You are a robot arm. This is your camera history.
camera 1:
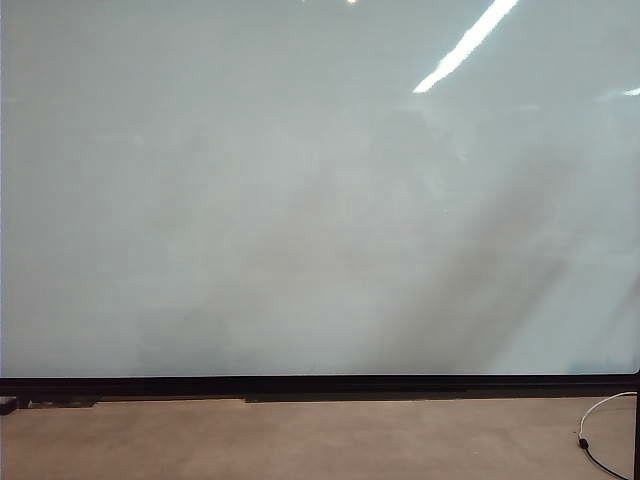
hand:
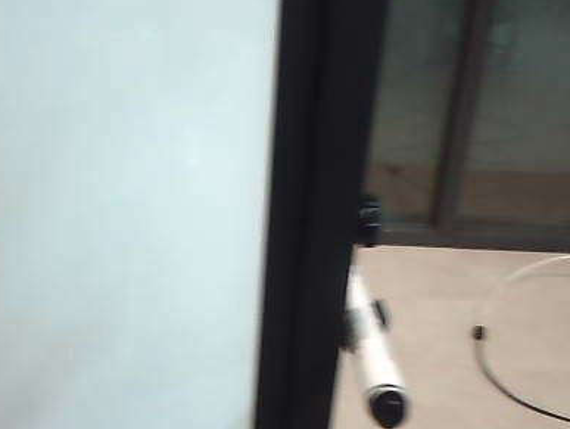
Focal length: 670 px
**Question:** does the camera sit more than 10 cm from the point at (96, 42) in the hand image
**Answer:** yes

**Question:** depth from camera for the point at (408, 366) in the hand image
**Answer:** 157.0 cm

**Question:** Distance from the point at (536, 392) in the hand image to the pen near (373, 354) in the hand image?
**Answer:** 142.1 cm

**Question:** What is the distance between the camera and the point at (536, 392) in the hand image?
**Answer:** 152.1 cm

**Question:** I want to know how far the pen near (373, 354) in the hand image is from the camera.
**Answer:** 26.1 cm

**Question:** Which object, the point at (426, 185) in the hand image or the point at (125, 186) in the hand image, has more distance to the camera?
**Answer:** the point at (426, 185) in the hand image

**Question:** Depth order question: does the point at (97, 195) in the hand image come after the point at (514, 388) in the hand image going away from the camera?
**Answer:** no

